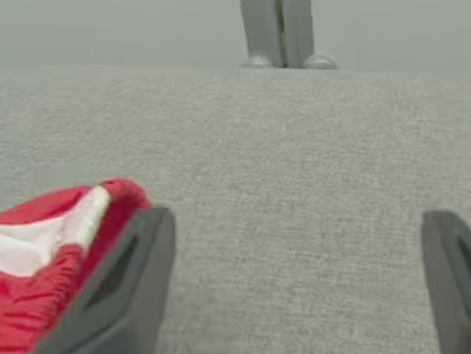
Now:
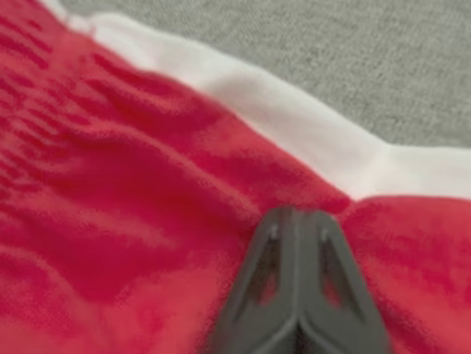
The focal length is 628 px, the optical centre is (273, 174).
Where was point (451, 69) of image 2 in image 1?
[228, 226]
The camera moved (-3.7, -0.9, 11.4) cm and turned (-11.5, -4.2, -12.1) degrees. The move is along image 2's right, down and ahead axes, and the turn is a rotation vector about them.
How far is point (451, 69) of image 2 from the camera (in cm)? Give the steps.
Match in image 1: (228, 226)
Lens distortion: small
With the camera's turn undone = (228, 226) rotated by (11.5, 4.2, 12.1) degrees = (277, 95)
Shift in x = 277 − 451 = -174 px
Pixels from centre = 277 − 273 = 4 px
Depth = (focal length × move right − pixels from centre × move ahead) ÷ shift = (628 × (-3.7) − 4 × 11.4) ÷ (-174) = (-2323.6 − 45.6) ÷ (-174) = -2369.2 ÷ (-174) = 13.6 cm
